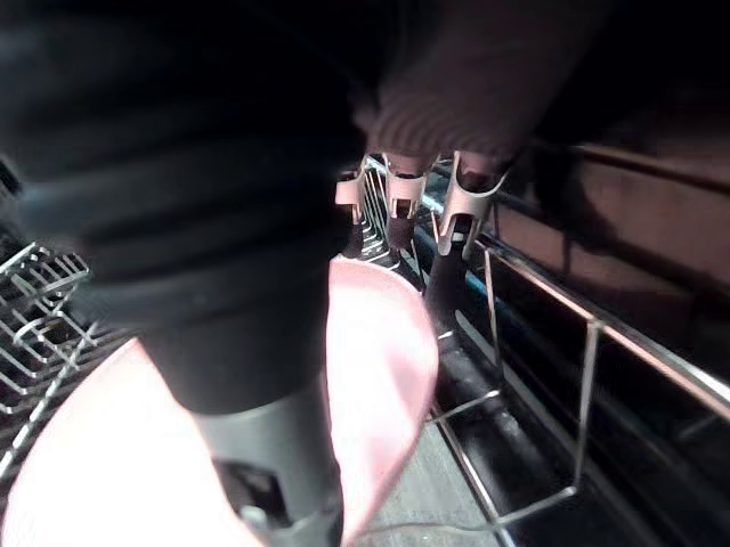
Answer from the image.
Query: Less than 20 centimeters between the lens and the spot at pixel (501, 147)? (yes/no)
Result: Yes.
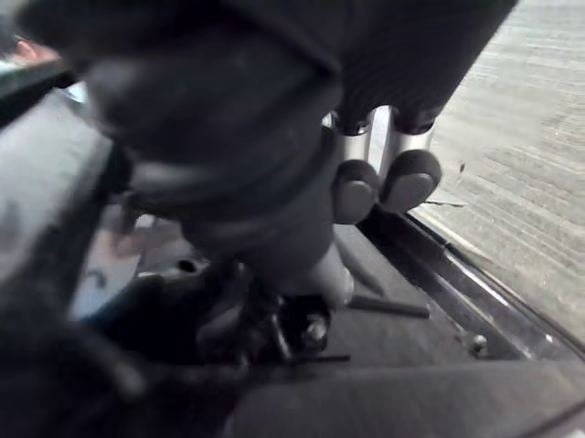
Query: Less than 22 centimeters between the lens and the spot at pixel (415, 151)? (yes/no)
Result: Yes.
